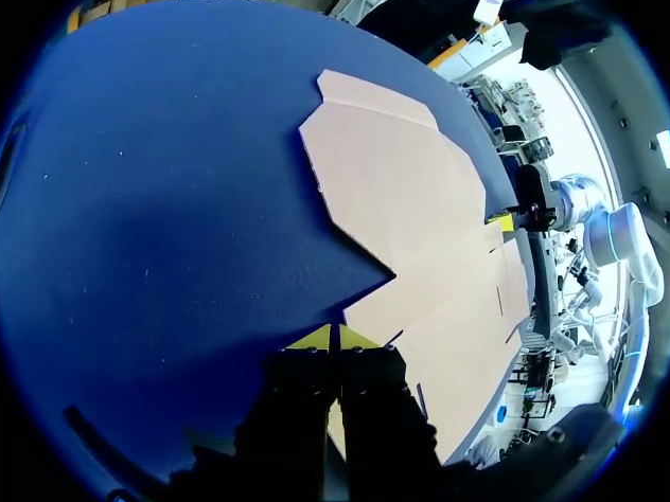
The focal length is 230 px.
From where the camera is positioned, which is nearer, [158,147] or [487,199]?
[158,147]

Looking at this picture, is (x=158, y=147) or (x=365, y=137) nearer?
(x=158, y=147)

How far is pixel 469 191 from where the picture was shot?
241 millimetres

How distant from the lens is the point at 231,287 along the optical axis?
8.9 centimetres

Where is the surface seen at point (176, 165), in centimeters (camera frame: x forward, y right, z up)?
(8.3, -7.7, 4.1)

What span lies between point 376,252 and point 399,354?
0.224 feet

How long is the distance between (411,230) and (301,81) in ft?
0.480

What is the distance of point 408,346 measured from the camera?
0.129 m

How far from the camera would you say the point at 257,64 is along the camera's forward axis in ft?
0.392

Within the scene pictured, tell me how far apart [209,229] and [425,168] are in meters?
0.189

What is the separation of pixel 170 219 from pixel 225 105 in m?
0.077

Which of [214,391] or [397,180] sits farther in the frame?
[397,180]

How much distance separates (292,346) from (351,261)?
59 millimetres

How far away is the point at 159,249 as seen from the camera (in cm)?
7.4

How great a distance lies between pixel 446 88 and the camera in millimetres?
397

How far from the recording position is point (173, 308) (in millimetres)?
73

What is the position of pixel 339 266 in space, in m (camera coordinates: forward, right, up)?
(0.120, 0.003, -0.008)

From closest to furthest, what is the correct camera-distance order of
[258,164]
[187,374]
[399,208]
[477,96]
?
[187,374] < [258,164] < [399,208] < [477,96]

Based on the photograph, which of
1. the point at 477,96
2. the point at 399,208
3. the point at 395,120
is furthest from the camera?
the point at 477,96

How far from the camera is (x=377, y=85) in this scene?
19.8cm

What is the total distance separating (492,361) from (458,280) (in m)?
0.139

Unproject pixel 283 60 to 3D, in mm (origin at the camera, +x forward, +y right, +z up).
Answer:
(134, -44, 160)

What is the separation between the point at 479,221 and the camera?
0.236 m
